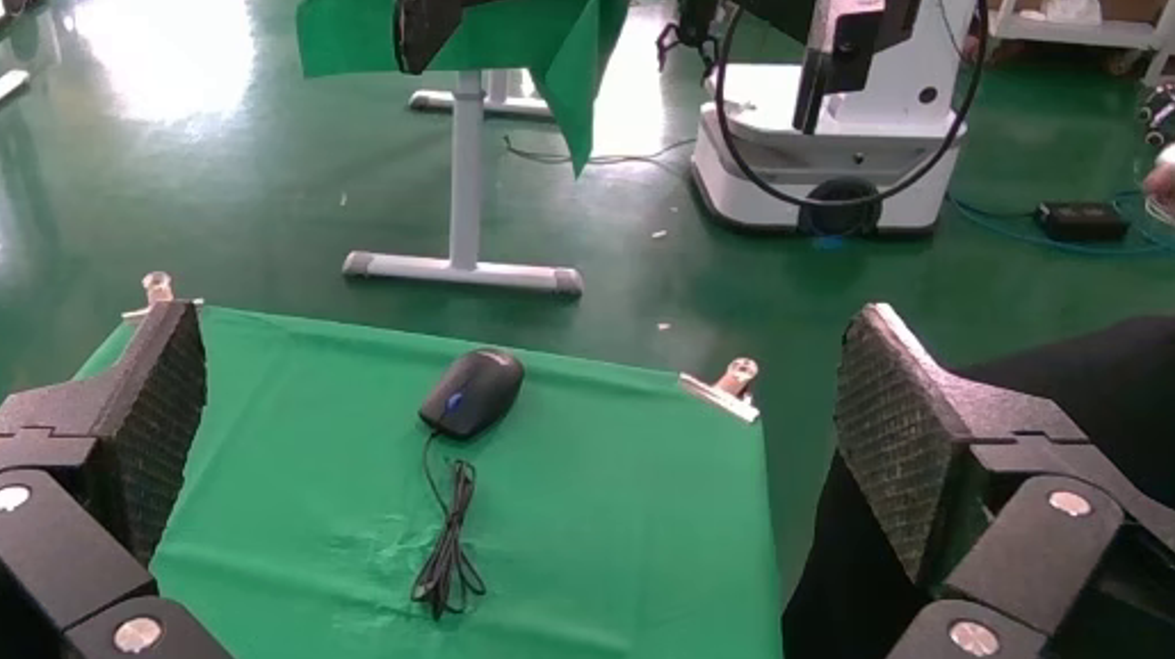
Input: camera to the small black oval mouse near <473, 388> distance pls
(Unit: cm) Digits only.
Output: 82.2
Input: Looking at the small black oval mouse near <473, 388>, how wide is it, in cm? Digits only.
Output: 6.1
